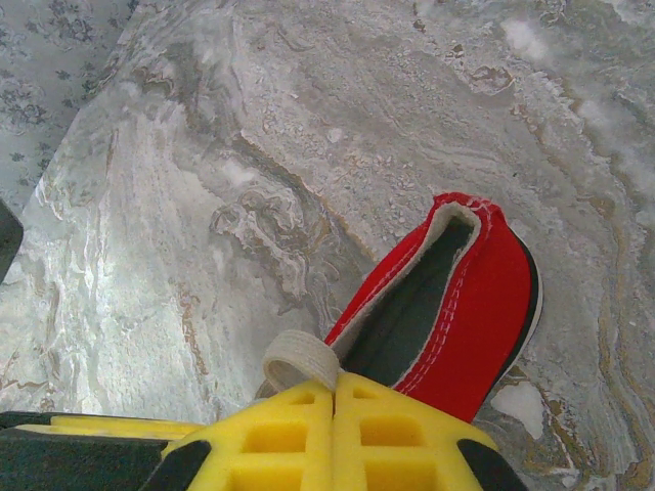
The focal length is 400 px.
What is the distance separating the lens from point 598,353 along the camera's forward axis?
15.6 centimetres

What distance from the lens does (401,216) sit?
0.21 metres

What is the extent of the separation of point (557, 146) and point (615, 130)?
23 millimetres

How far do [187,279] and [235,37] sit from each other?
209 millimetres

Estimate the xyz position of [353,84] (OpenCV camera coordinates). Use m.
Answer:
(0.016, -0.104, 0.256)

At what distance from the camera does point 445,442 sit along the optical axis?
0.206 feet

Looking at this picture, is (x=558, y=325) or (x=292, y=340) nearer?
(x=292, y=340)

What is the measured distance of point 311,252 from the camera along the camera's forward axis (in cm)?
23.9

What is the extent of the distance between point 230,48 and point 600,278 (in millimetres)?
317

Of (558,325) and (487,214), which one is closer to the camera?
(487,214)

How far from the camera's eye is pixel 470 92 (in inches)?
8.39

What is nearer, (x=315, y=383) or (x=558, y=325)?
(x=315, y=383)

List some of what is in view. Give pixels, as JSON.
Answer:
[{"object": "white lace", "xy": [299, 358]}]

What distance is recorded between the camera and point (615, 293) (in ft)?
0.52

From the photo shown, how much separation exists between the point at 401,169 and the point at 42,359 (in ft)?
1.20

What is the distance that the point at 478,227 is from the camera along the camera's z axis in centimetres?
11.9

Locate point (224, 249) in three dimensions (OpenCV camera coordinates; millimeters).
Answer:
(-72, 2, 277)

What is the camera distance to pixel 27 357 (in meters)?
0.38
